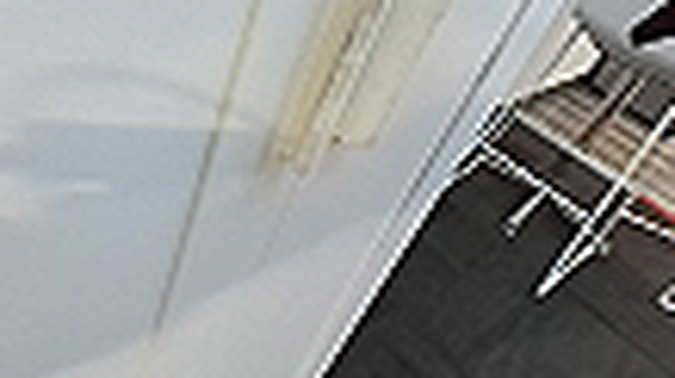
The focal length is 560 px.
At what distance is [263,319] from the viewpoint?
668 millimetres

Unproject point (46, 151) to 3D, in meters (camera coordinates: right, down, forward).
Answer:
(-0.151, -0.019, 0.272)

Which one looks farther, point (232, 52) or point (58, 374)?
point (58, 374)

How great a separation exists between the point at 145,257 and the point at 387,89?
21.9cm

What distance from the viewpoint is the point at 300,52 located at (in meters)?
0.355

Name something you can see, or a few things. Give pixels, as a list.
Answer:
- handles (374, 27)

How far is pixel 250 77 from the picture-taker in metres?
0.336

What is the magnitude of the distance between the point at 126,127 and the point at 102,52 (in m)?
0.054

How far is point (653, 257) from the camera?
2.411 meters

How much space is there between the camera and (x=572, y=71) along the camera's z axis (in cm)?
353.5

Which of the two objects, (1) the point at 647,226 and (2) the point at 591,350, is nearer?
(2) the point at 591,350

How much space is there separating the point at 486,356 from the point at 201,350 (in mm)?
1225

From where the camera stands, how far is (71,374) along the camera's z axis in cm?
42.8

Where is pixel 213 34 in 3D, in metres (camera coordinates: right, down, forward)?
(-0.068, -0.085, 0.296)

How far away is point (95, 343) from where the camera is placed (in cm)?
42.6

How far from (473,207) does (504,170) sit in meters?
0.405

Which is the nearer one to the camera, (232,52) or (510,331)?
(232,52)

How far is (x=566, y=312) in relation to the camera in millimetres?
1930
